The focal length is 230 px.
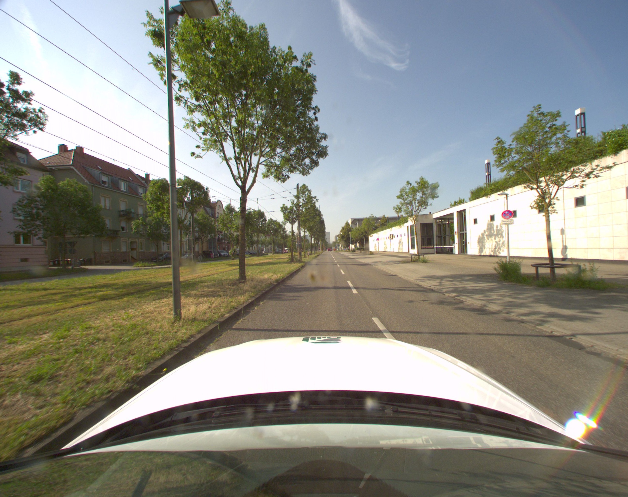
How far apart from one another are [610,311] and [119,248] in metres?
52.8

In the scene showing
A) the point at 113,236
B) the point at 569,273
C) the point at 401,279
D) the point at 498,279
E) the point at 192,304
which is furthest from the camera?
the point at 113,236

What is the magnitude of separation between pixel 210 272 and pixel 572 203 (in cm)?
2260

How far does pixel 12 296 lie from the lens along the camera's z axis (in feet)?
26.5

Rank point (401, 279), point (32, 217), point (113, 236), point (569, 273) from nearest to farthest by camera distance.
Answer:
1. point (569, 273)
2. point (401, 279)
3. point (32, 217)
4. point (113, 236)

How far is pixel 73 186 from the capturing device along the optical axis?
2461 centimetres

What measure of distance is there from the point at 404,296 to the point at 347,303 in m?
2.02

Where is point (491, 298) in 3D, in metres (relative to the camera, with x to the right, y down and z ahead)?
(4.90, 1.42, 6.67)

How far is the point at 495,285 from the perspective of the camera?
8336mm

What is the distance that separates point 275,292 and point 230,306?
282 cm

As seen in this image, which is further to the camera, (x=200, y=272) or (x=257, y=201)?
(x=257, y=201)

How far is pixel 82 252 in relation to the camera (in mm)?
35215

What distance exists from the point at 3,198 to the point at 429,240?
50.6 m

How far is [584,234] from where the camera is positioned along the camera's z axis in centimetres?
1362

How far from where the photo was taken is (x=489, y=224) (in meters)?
21.6

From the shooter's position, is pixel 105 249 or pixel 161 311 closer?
pixel 161 311

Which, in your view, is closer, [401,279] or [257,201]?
[401,279]

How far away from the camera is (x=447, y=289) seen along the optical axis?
8121 mm

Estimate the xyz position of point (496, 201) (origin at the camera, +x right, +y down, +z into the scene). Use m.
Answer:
(15.56, -3.97, 20.58)

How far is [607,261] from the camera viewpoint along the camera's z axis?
1244 cm

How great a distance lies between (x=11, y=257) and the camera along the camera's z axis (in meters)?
26.1

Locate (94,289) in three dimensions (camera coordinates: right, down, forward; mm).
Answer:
(-8608, 1611, 9018)

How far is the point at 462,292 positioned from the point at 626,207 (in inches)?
466
